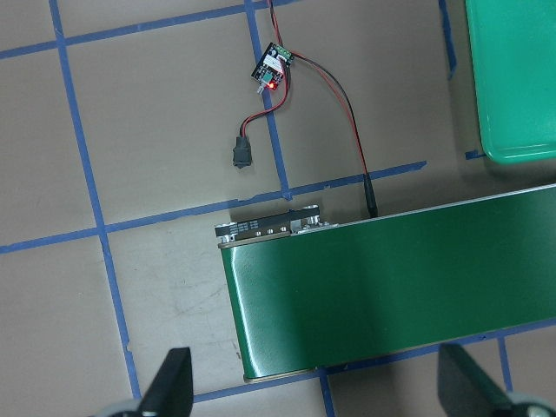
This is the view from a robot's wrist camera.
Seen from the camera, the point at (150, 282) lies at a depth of 51.4 centimeters.
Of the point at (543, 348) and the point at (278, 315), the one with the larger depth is the point at (543, 348).
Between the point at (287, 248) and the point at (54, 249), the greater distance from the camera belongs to the point at (54, 249).
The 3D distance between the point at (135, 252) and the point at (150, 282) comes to 4.4 centimeters.
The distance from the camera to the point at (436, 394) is 53.1 centimeters.
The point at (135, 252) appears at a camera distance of 51.2 centimeters.
